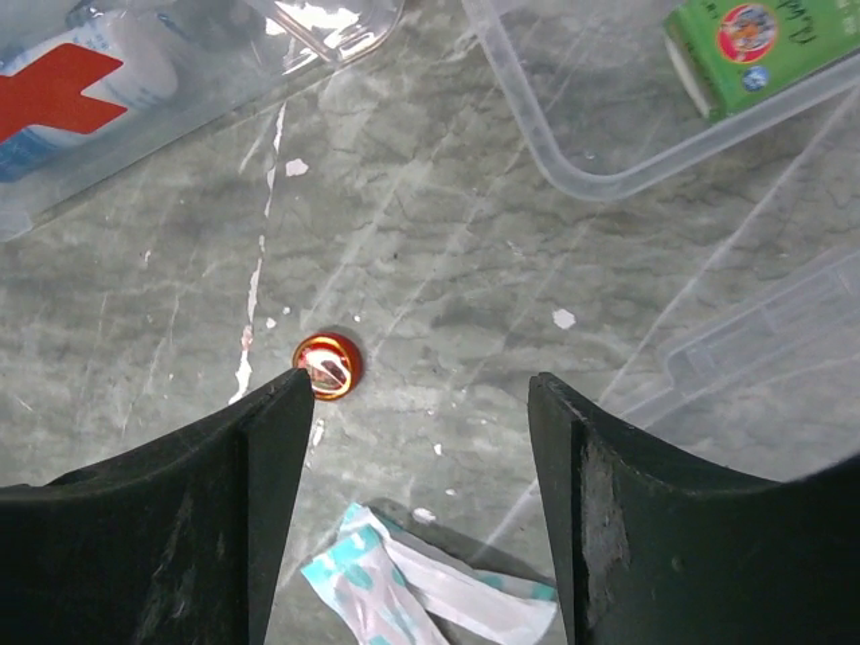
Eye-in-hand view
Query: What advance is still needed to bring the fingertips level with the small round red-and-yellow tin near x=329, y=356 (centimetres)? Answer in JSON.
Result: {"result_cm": 3.2}
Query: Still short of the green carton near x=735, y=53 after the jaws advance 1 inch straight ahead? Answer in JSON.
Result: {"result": true}
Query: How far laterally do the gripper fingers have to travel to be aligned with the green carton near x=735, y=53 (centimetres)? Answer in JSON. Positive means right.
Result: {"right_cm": 8.4}
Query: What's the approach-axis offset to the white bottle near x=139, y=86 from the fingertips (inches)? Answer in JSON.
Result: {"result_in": 3.6}
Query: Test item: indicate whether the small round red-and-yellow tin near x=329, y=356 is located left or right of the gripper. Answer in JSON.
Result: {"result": "left"}
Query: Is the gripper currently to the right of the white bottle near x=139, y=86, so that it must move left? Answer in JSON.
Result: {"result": true}
